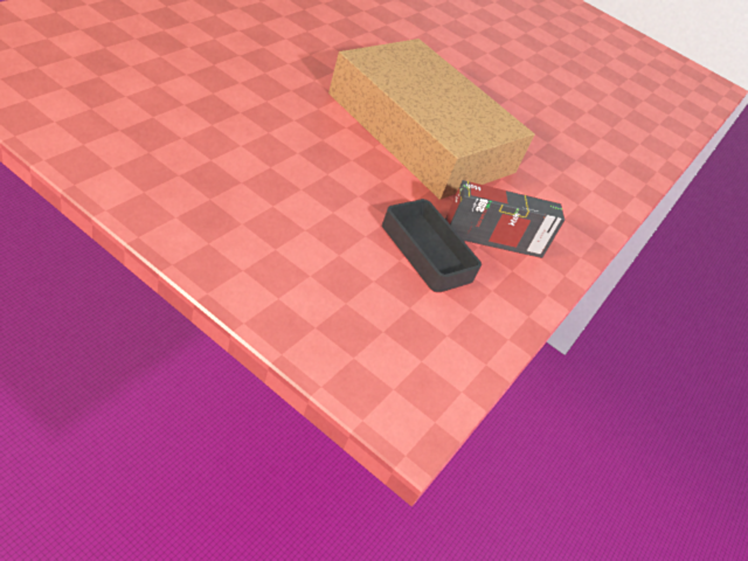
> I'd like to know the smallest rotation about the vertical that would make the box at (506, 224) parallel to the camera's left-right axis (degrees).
2
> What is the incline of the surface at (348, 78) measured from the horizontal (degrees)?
90
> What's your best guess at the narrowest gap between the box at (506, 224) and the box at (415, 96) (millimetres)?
36
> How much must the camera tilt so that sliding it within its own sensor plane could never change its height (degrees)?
46
